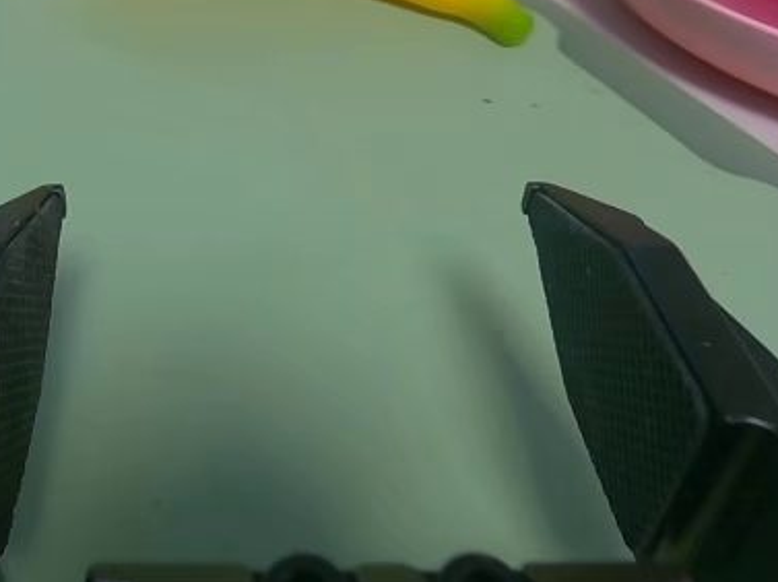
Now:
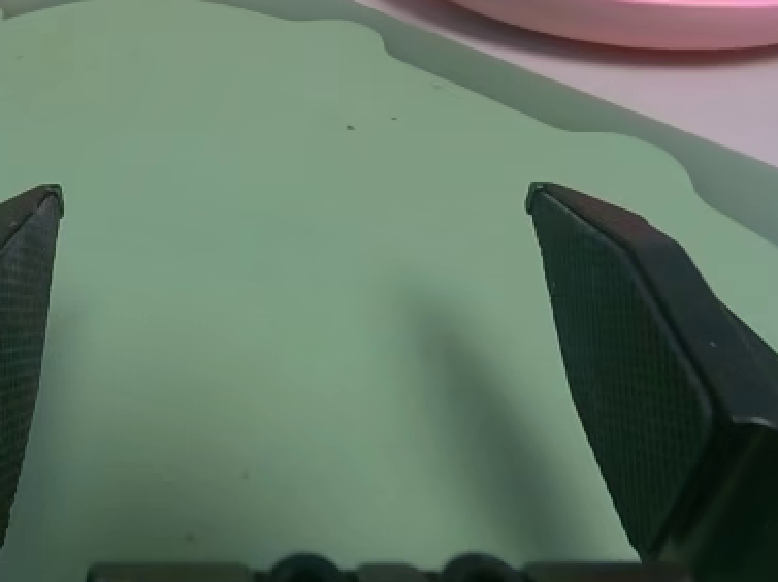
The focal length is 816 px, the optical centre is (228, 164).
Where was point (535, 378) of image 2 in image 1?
hidden
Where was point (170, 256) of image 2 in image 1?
[269, 150]
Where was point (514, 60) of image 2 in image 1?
[692, 92]
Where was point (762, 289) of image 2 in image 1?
out of view
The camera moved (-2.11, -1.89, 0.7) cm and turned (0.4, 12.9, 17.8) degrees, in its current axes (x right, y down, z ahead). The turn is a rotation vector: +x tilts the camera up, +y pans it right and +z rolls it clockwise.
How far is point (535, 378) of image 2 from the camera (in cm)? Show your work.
Match in image 1: hidden, so can't triangulate
Estimated depth ≈ 15.2 cm
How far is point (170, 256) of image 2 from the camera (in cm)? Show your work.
Match in image 1: (269, 150)
Lens distortion: small
Without the rotation = (269, 150) rotated by (-0.4, -12.9, -17.8) degrees = (81, 172)
Disparity in x = 81 − 170 = -89 px
Pixels from centre = 81 − 228 = -147 px
Depth = (focal length × move right − pixels from centre × move ahead) ÷ disparity = (816 × (-2.11) − (-147) × 0.7) ÷ (-89) = (-1721.76 − (-102.9)) ÷ (-89) = -1618.86 ÷ (-89) = 18.2 cm
